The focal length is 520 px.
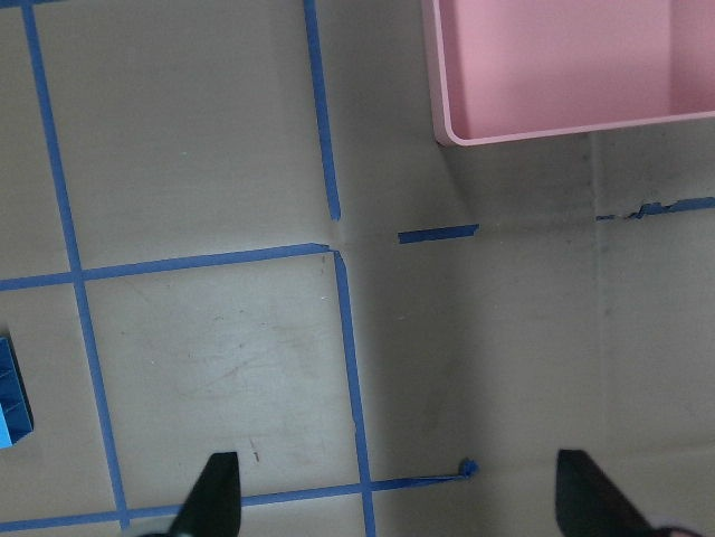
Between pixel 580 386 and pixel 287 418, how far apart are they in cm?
28.5

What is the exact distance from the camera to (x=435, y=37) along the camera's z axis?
0.41 metres

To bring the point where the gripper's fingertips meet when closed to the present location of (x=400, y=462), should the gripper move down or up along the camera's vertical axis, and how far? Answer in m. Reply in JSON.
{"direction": "down", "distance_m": 0.131}

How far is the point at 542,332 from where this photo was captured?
0.49 metres

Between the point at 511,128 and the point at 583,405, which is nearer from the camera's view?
the point at 511,128

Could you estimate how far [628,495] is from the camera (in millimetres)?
520

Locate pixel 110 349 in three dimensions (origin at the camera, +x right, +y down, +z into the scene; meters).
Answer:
(-0.235, 0.074, 0.486)

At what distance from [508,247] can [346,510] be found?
30.2cm

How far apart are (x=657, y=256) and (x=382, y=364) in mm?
277

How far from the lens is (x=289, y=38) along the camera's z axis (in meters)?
0.45

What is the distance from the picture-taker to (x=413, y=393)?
49.9cm

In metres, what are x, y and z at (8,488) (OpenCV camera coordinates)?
(-0.345, 0.213, 0.505)

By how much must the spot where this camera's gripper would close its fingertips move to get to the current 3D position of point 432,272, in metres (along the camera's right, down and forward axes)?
(0.055, -0.056, 0.322)

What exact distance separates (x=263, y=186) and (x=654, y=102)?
0.36m

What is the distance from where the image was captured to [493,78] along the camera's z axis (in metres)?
0.46

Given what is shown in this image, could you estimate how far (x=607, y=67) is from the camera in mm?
458

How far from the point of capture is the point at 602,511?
0.12 meters

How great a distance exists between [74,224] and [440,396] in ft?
1.23

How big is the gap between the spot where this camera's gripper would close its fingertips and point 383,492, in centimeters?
38.9

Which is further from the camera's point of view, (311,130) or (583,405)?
(583,405)

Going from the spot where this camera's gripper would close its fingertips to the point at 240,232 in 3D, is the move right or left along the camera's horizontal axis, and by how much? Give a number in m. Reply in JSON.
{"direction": "left", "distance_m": 0.122}

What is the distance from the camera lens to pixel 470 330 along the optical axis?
491mm

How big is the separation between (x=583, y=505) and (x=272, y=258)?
38.2 centimetres

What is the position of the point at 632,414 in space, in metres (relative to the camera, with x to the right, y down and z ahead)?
(0.267, 0.141, 0.508)
